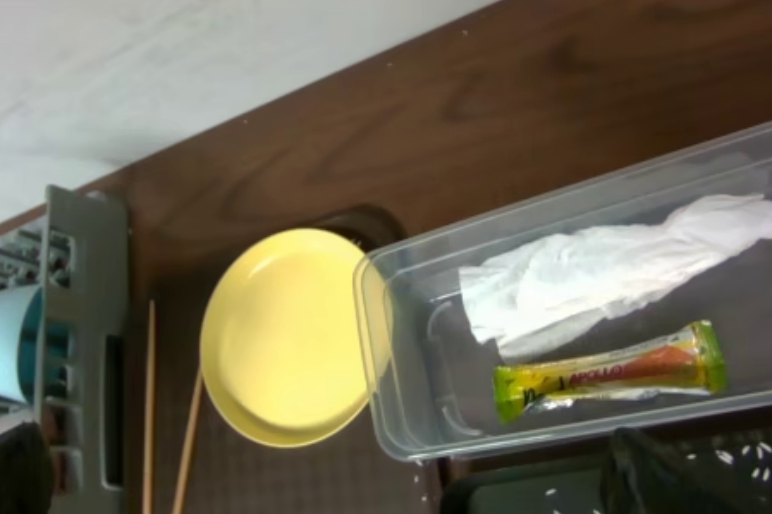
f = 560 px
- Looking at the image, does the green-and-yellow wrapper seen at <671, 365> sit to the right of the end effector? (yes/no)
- Yes
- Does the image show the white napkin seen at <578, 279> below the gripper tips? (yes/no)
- No.
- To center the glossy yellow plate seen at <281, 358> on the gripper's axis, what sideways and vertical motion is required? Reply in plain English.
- It's 0.037 m left and 0.203 m down.
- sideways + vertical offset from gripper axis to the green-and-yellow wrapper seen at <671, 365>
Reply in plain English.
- Shift 0.213 m right and 0.122 m down.
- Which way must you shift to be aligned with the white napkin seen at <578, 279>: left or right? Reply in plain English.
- Going by the photo, right.
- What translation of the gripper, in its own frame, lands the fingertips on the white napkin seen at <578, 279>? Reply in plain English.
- You'd move 0.170 m right, 0.087 m down and 0.263 m forward.
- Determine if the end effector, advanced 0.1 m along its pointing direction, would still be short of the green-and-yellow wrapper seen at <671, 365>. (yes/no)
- Yes
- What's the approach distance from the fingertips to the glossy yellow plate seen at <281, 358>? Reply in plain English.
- 0.345 m along the approach axis.
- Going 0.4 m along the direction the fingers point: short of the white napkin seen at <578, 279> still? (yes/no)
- No
